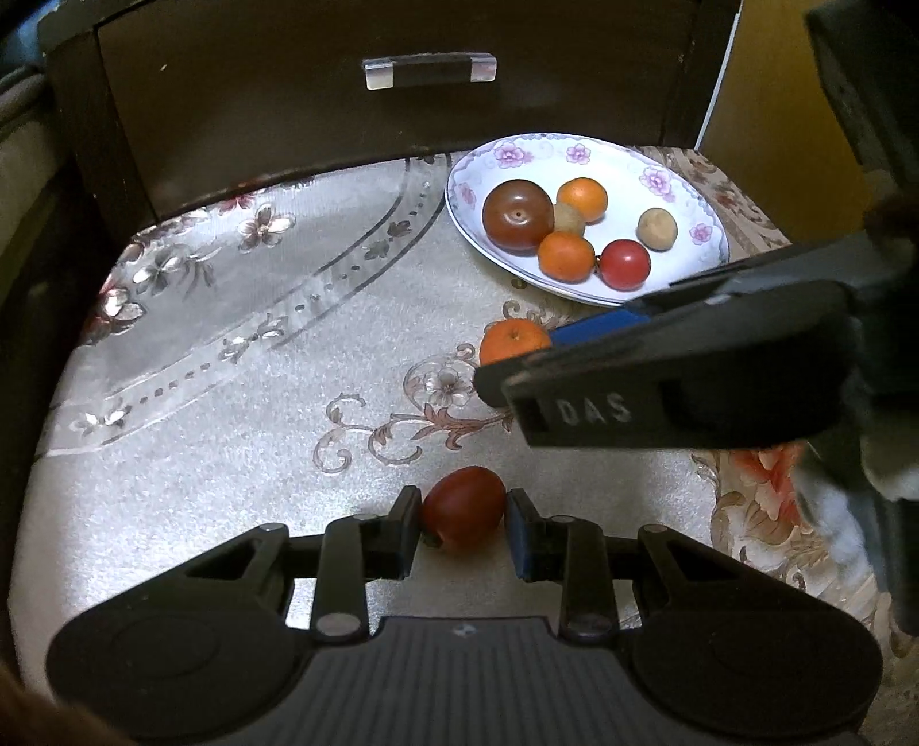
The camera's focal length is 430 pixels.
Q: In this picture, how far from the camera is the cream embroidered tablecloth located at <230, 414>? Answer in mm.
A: Estimated at 188 mm.
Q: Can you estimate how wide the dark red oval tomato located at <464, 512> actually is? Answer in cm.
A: Roughly 2.8 cm.
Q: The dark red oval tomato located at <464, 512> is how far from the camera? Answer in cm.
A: The camera is 14.0 cm from the dark red oval tomato located at <464, 512>.
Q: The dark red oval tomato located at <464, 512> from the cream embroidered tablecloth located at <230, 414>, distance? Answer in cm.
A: Roughly 12.7 cm.
